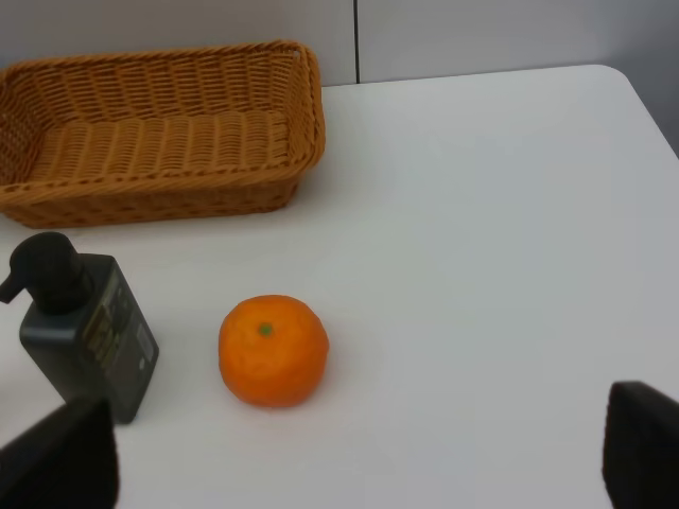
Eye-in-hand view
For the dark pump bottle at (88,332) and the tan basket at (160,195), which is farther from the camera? The tan basket
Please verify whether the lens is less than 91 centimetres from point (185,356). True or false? True
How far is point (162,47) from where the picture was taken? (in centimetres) 64.8 centimetres
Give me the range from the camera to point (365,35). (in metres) 0.658 metres
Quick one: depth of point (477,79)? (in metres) 0.695 metres
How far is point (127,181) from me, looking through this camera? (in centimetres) 48.9 centimetres
